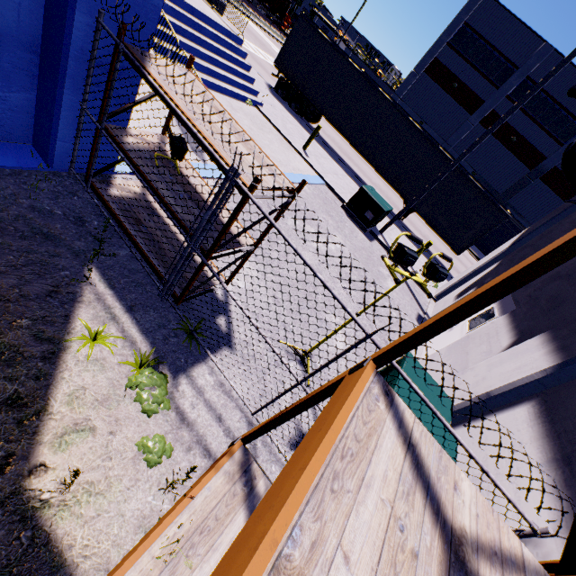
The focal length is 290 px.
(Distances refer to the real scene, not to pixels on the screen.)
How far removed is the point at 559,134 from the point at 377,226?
27.7 meters

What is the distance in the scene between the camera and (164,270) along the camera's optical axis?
14.1 feet

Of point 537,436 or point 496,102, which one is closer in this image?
point 537,436

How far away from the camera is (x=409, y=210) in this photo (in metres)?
15.6

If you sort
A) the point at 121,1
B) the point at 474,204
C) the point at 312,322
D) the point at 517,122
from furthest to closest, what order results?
the point at 517,122 > the point at 474,204 > the point at 312,322 > the point at 121,1

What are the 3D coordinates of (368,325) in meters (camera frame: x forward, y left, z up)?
(7.18, -2.01, -0.93)

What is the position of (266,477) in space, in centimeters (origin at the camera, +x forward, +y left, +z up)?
(336, 25, -221)

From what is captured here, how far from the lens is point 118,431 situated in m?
2.87

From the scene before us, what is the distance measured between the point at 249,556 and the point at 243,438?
240 centimetres

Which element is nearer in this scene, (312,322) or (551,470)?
(551,470)

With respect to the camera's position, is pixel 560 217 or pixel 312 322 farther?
pixel 560 217

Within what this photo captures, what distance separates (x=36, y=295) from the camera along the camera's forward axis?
10.4 feet

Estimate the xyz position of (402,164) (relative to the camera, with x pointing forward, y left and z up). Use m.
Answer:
(15.09, -6.01, 6.48)

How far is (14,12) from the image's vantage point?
318 centimetres

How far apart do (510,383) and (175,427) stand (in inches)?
165

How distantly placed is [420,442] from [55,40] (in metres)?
5.52

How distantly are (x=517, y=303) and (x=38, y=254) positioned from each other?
8301mm

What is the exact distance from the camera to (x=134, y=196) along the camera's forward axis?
488 centimetres

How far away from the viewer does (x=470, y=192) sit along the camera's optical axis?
13922 millimetres

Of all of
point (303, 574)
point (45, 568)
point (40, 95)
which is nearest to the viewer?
point (303, 574)

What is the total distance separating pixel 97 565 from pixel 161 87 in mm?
4548

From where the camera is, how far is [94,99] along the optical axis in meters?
3.91

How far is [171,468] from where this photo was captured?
9.66ft
